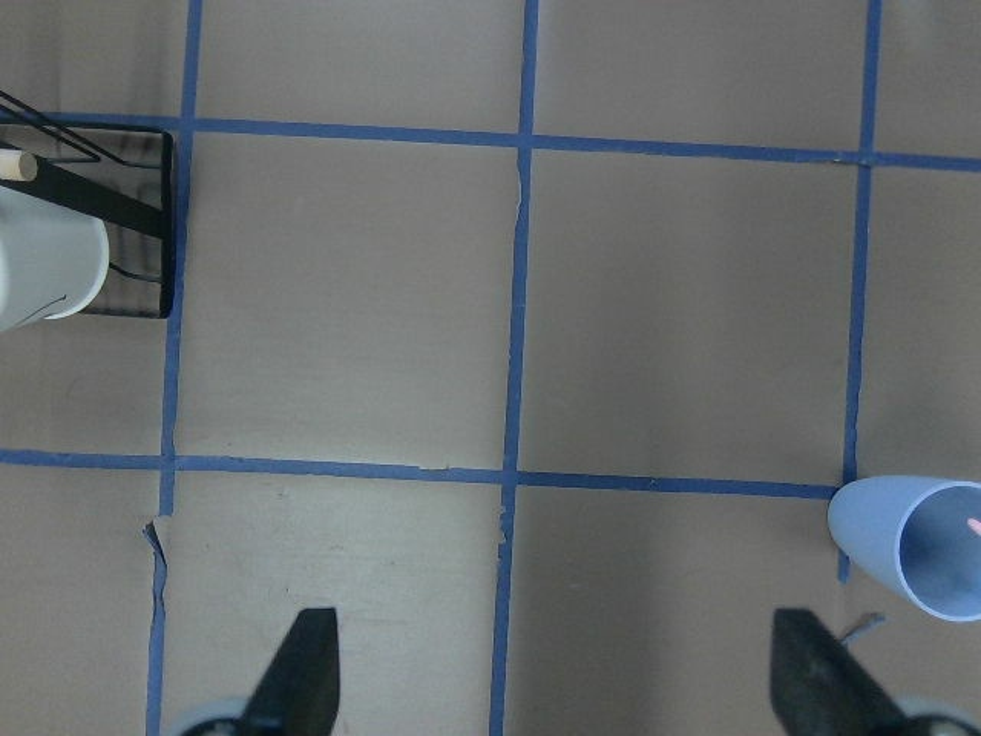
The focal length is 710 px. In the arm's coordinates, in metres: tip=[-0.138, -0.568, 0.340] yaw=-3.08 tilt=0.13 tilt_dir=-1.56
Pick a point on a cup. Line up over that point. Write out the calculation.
Cup: at (900, 525)
Where the gripper would land: (510, 461)
Offset right in the image: about 0.221 m
Offset up in the image: about -0.029 m
Image right, in the arm's axes = (cos(yaw), sin(yaw)) = (cos(-3.08), sin(-3.08)) = (-0.998, -0.062)
Image up, in the arm's axes = (-sin(yaw), cos(yaw)) = (0.062, -0.998)
Move = offset right * image right + offset up * image up = 0.221 * (-0.998, -0.062) + (-0.029) * (0.062, -0.998) = (-0.222, 0.015) m
New position = tip + move = (-0.138, -0.568) + (-0.222, 0.015) = (-0.360, -0.553) m
Distance to move = sqrt((-0.222)^2 + 0.015^2) = 0.223 m
Lined up already (within 0.02 m)? 0.223 >= 0.02, so no
